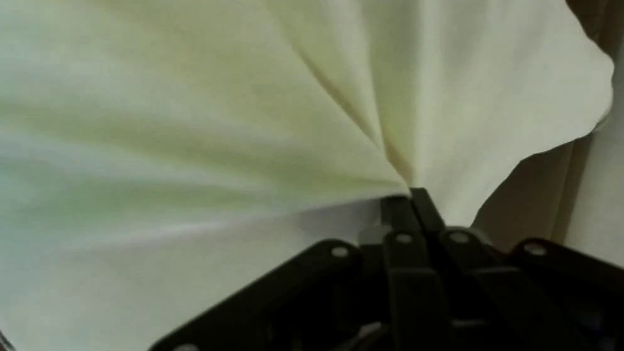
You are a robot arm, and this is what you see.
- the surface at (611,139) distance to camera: 0.603 meters
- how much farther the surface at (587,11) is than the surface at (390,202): 0.357 meters
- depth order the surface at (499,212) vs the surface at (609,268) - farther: the surface at (499,212)
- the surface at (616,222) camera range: 0.632 meters
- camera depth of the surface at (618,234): 0.636 meters
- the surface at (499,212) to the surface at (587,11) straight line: 0.267 meters
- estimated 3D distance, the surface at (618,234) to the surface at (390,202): 0.628 meters
